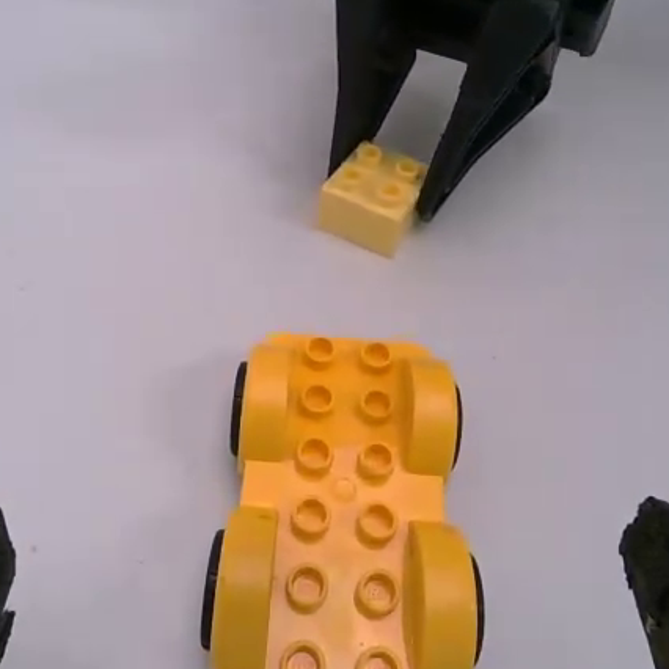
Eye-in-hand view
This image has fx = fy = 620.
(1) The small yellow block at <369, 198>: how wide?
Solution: 0.032 metres
